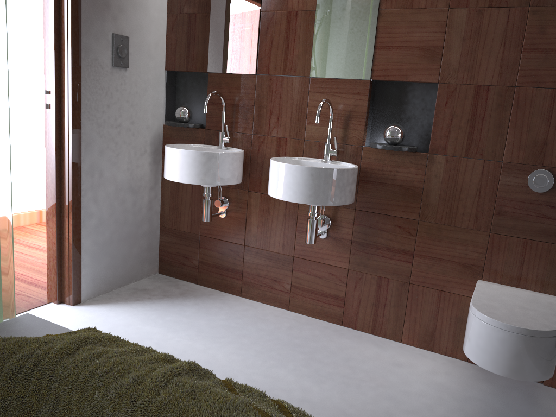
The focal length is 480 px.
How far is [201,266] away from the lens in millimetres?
2942

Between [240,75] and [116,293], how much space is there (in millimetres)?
1412

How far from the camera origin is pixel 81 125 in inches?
94.4

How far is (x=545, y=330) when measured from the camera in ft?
5.36

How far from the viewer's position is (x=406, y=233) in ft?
7.63

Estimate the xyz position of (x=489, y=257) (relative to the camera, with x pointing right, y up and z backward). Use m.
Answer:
(0.95, -0.22, -2.17)

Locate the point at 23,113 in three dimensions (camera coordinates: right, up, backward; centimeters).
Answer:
(-201, 75, -380)

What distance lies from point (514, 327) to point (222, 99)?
5.83 feet

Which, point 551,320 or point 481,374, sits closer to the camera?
point 551,320

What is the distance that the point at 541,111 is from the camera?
1.99 m

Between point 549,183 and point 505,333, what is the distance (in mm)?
724

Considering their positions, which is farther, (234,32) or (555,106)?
(234,32)

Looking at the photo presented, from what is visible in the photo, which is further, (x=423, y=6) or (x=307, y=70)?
(x=307, y=70)

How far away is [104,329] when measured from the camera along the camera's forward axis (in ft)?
7.56

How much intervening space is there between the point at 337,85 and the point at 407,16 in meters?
0.44

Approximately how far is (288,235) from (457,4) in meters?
1.37

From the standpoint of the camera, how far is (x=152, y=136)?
2858 mm

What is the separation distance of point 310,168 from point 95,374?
1285mm

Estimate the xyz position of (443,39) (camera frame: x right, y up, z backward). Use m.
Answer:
(0.73, 0.75, -2.13)

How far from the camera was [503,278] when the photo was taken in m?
2.15

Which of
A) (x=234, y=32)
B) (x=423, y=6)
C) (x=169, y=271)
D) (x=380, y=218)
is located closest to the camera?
(x=423, y=6)

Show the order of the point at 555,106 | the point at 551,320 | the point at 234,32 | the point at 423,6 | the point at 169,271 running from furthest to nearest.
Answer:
the point at 169,271
the point at 234,32
the point at 423,6
the point at 555,106
the point at 551,320

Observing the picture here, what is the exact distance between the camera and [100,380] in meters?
1.02
